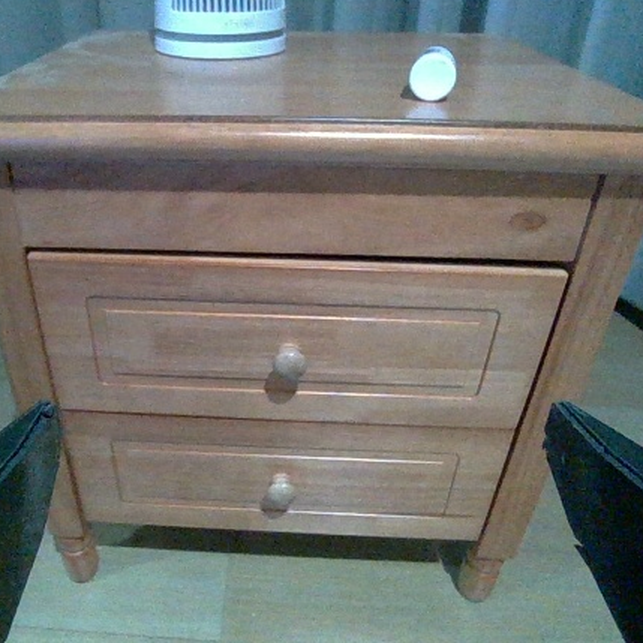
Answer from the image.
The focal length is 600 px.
| the drawer at (408, 343) left/right from fingers | Right: 4.2 inches |
| forward distance from the fingertips along the gripper's pointing direction to the drawer at (408, 343) | 11.3 inches |
